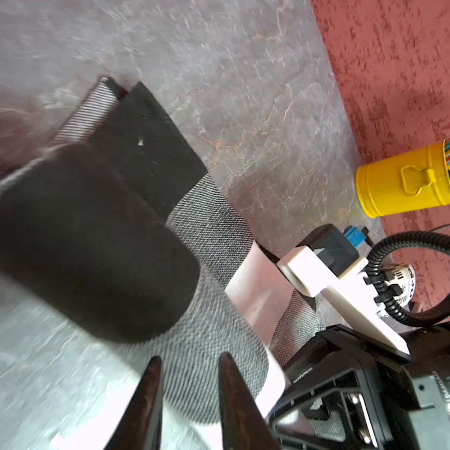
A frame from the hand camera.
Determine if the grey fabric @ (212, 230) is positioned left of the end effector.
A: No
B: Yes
A
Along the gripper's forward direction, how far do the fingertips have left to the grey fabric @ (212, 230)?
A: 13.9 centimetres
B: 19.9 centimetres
A
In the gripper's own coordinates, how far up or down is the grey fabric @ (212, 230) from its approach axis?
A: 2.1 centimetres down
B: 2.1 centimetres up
A
